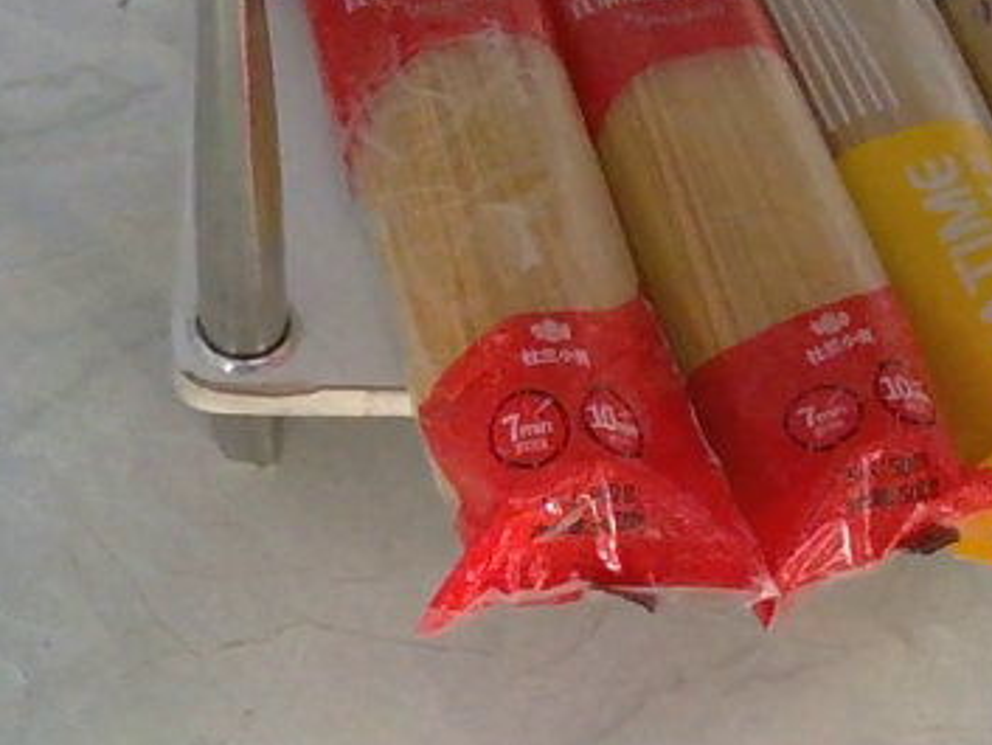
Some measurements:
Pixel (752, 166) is 10.0 centimeters above the table.
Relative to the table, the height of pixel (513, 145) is 10.3 centimeters.
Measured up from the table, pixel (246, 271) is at 10.3 centimeters.
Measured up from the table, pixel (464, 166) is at 9.9 centimeters.
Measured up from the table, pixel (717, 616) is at 0.0 centimeters.
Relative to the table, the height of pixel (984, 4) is 8.6 centimeters.
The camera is 33.4 centimeters above the table.
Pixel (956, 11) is 7.9 centimeters above the table.
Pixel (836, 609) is 0.0 centimeters above the table.
